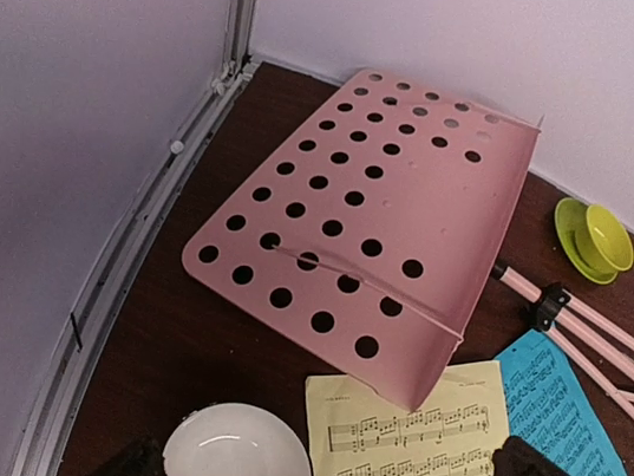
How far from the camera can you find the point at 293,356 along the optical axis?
0.355 m

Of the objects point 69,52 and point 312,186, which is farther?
point 312,186

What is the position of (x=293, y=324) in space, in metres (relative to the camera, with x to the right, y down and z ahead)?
(-0.020, 0.073, 0.330)

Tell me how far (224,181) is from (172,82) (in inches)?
5.29

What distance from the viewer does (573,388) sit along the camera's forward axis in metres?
0.403

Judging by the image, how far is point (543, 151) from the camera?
0.575 m

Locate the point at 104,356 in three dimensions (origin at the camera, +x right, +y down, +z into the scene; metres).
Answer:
(-0.192, 0.104, 0.313)

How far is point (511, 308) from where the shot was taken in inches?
17.36

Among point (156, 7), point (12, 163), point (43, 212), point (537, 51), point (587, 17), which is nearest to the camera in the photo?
point (12, 163)

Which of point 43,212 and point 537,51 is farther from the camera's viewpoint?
point 537,51

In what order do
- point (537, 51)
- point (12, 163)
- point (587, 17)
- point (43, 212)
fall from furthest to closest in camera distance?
point (537, 51)
point (587, 17)
point (43, 212)
point (12, 163)

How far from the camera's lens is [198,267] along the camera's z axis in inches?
14.37

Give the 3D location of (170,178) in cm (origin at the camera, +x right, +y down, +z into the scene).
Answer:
(-16.7, -6.9, 43.2)

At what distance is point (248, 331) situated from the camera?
35.7 centimetres

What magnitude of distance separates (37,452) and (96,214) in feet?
0.782

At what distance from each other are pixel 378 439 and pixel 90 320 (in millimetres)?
299

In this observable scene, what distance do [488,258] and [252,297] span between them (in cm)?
22.0

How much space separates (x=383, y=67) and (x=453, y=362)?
1.372 feet

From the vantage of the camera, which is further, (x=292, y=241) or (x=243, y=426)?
(x=292, y=241)

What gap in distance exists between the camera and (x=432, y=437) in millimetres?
339

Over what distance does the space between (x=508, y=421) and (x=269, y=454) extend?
24.7cm

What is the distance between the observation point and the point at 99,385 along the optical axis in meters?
0.298

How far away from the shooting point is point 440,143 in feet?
1.465
